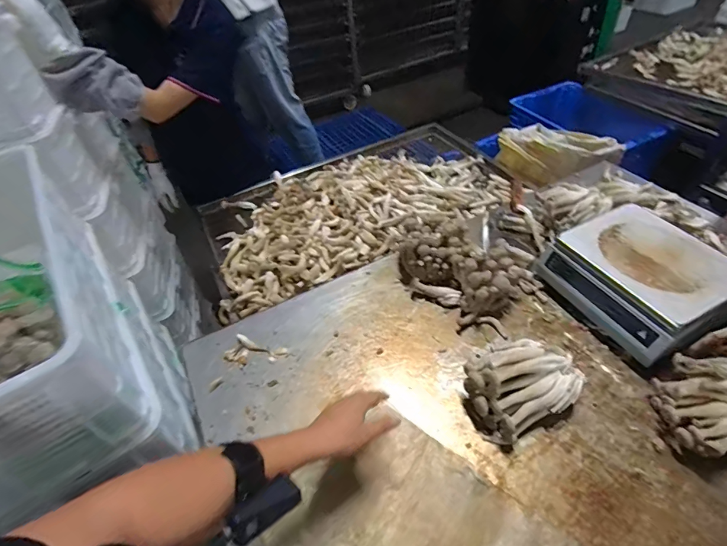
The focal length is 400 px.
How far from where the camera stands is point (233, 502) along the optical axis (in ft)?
1.271

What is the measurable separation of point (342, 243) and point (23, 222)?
66.8cm

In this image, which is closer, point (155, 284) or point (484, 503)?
point (484, 503)

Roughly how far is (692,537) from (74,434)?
2.575 feet

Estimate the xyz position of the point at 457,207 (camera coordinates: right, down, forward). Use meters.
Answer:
(0.258, -0.180, 1.090)

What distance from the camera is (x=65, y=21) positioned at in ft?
6.890

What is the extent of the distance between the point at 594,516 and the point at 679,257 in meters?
0.453

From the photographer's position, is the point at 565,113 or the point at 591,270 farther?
the point at 565,113

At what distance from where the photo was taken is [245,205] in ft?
4.501

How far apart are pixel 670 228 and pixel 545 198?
247 mm

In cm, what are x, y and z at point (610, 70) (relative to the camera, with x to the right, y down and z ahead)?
(114.8, -94.3, 184.6)

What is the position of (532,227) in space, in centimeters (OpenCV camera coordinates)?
(38.2, -10.3, 89.8)

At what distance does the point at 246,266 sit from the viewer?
1.108 m

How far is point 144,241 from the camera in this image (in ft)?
3.743

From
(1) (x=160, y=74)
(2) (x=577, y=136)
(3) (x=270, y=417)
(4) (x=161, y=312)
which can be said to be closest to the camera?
(3) (x=270, y=417)

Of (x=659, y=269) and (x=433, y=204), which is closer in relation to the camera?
(x=659, y=269)

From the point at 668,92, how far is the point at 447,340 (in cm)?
168.7

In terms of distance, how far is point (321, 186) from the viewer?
3.955ft

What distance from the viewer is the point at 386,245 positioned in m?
1.039

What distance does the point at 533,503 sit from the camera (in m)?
0.552

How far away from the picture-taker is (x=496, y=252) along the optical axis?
2.546 feet

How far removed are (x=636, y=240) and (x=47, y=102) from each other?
1.208 meters

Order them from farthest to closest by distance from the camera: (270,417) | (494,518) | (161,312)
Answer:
(161,312)
(270,417)
(494,518)
